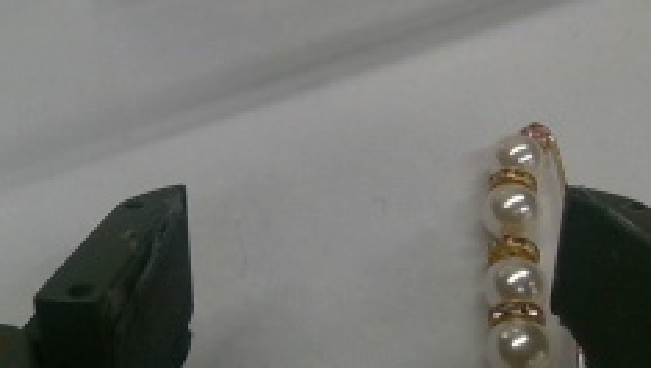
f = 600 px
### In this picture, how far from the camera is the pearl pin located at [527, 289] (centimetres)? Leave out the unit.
11.6

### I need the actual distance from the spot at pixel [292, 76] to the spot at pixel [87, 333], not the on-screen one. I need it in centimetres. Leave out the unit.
10.4

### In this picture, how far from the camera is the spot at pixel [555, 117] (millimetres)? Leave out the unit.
149

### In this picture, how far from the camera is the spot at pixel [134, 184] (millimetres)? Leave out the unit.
135

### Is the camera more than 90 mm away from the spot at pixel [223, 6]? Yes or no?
Yes.

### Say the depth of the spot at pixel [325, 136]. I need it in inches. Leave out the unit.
5.7

